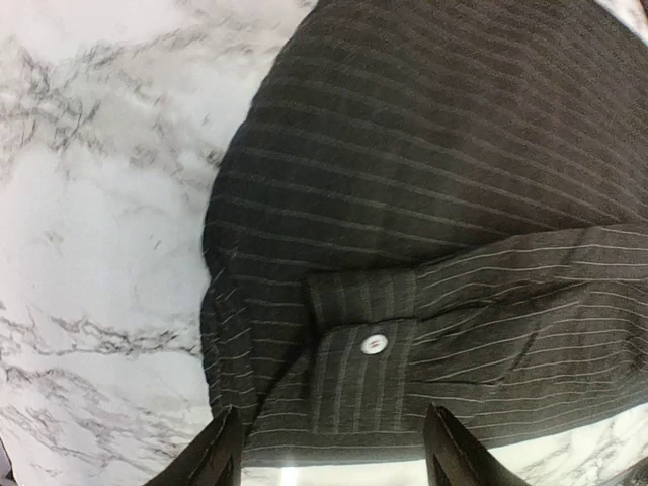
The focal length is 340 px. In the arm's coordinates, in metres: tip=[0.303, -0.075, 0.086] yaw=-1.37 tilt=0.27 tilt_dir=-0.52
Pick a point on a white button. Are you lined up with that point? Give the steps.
White button: at (375, 344)
Spot straight below the gripper: (305, 320)
Offset right in the picture ≈ 0.034 m
Offset up in the picture ≈ -0.013 m
Picture right, in the arm's axes = (cos(yaw), sin(yaw)) = (cos(-1.37), sin(-1.37)) = (0.199, -0.980)
Picture up, in the arm's axes = (-sin(yaw), cos(yaw)) = (0.980, 0.199)
Move = offset right · picture right + offset up · picture up = 0.034 · (0.199, -0.980) + (-0.013) · (0.980, 0.199) = (-0.006, -0.036) m
New position = tip + move = (0.303, -0.075) + (-0.006, -0.036) = (0.297, -0.111) m
Length of the move = √((-0.006)² + (-0.036)²) = 0.036 m
Lined up (within 0.02 m)? 0.036 ≥ 0.02, so no
